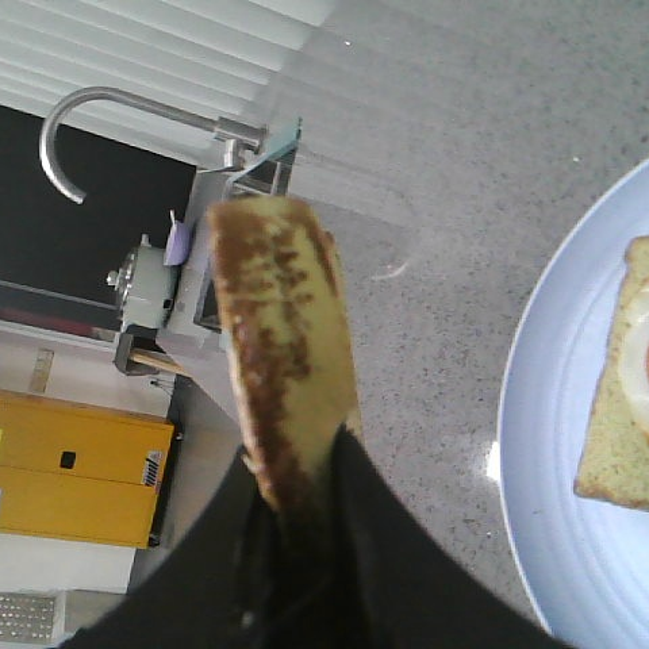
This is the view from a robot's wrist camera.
Measured end to end, the bread @ (279, 283) is approximately 1.8 inches.
In the comparison between the bread @ (279, 283) and the plate, the closer to the camera is the bread.
